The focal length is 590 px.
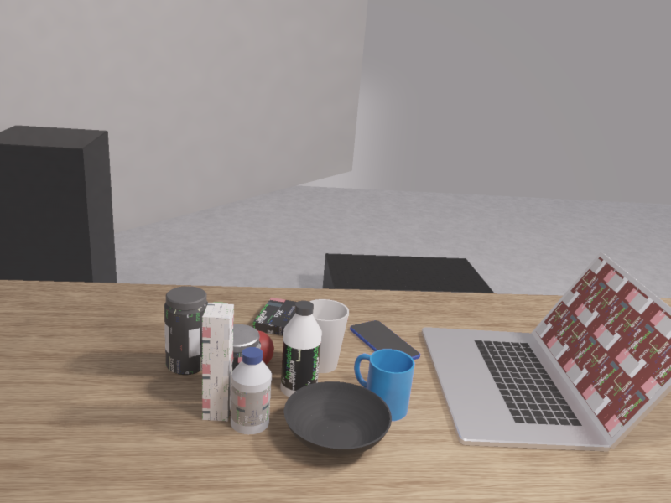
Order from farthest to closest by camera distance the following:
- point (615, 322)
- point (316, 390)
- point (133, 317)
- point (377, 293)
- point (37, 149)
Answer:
point (37, 149) → point (377, 293) → point (133, 317) → point (615, 322) → point (316, 390)

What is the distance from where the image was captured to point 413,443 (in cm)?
90.0

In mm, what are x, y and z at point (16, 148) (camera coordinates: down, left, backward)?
(-418, 1297, -2384)

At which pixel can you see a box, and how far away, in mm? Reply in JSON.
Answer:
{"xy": [217, 360], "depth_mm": 873}

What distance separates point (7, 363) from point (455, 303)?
926mm

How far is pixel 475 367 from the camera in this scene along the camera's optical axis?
109.8cm

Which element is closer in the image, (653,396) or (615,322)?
(653,396)

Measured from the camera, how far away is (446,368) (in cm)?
108.7

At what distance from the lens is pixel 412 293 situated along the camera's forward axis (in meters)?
1.409

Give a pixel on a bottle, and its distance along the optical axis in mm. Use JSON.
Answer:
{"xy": [300, 350], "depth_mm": 948}

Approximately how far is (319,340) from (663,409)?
2.059 ft

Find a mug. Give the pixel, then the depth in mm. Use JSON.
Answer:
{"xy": [387, 381], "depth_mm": 920}

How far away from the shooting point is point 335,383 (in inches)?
37.66

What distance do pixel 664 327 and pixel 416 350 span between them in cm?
42.9

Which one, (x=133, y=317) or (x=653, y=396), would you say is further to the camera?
(x=133, y=317)

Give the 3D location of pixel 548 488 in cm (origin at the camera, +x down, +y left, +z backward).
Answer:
(33.7, -30.4, -83.5)

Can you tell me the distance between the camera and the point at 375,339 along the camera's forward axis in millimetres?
1175

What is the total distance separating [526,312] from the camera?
1.366m

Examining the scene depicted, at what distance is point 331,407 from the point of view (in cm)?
94.7

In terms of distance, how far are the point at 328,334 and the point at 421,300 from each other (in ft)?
1.370
